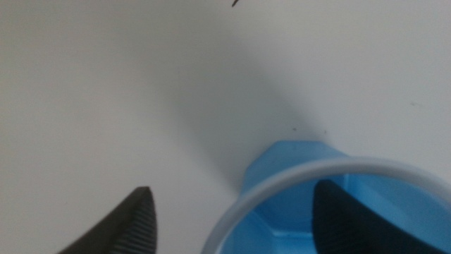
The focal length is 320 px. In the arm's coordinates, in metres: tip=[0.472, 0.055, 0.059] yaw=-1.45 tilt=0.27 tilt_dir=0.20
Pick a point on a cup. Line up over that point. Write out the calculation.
Cup: at (295, 179)
Going straight down, the gripper lands at: (235, 182)
Error right in the picture ~ 0.028 m
Error up in the picture ~ 0.003 m
Picture right, in the arm's axes = (cos(yaw), sin(yaw)) = (cos(-1.45), sin(-1.45)) = (0.121, -0.993)
Picture up, in the arm's axes = (-sin(yaw), cos(yaw)) = (0.993, 0.121)
Move = error right * picture right + error up * picture up = 0.028 * (0.121, -0.993) + 0.003 * (0.993, 0.121) = (0.006, -0.027) m
Goal = tip + move = (0.472, 0.055) + (0.006, -0.027) = (0.478, 0.028) m
Distance to move = sqrt(0.006**2 + (-0.027)**2) = 0.028 m
Lined up to begin with (within 0.02 m)? 0.028 >= 0.02, so no
